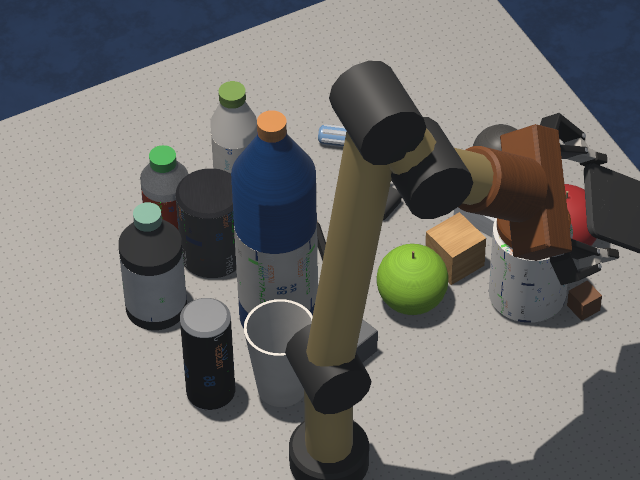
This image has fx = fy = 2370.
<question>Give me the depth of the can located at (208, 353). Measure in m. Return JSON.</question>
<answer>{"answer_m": 2.46}</answer>
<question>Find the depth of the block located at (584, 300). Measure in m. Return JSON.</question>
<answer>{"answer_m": 2.60}</answer>
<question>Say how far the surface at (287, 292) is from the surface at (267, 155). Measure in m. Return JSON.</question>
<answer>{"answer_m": 0.19}</answer>
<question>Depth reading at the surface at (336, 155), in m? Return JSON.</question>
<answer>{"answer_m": 2.78}</answer>
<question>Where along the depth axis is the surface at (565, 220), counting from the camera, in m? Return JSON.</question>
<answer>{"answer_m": 2.27}</answer>
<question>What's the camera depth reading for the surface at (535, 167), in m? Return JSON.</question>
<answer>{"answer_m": 2.24}</answer>
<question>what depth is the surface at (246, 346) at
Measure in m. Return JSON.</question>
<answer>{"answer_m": 2.60}</answer>
